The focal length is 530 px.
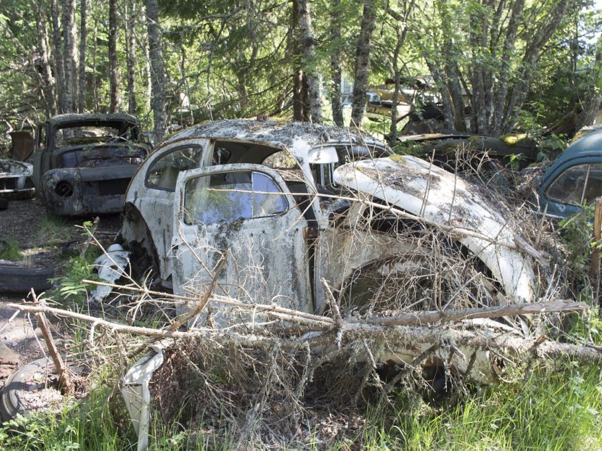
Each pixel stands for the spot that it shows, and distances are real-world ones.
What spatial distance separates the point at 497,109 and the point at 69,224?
7.50m

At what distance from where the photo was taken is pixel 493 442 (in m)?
3.01

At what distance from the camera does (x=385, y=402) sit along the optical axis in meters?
3.33

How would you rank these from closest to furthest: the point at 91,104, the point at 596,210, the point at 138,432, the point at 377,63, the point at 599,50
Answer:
the point at 138,432, the point at 596,210, the point at 599,50, the point at 377,63, the point at 91,104

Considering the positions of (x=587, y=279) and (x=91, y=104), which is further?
(x=91, y=104)

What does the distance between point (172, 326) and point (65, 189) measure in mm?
5389

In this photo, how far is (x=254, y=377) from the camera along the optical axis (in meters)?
3.40

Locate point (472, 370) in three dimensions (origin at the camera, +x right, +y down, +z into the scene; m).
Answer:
(1.09, 0.92, 3.32)

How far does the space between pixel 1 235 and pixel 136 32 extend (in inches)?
392

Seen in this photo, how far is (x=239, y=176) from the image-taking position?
4492 millimetres

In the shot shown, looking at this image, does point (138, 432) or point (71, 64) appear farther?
point (71, 64)

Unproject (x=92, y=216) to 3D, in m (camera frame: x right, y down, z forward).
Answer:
(-3.20, -0.14, 8.14)

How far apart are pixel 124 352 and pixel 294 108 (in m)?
7.20

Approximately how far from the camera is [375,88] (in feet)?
51.4

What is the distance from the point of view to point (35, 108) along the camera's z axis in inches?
632

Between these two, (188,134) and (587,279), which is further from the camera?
(188,134)

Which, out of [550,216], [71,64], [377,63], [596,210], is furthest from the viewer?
[71,64]

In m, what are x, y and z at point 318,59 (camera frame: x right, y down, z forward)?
(0.24, -2.23, 7.07)

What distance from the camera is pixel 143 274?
5412mm

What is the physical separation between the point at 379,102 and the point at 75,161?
344 inches

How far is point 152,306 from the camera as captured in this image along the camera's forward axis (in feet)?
15.5

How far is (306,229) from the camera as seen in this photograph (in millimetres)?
4105

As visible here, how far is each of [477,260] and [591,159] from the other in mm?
1918
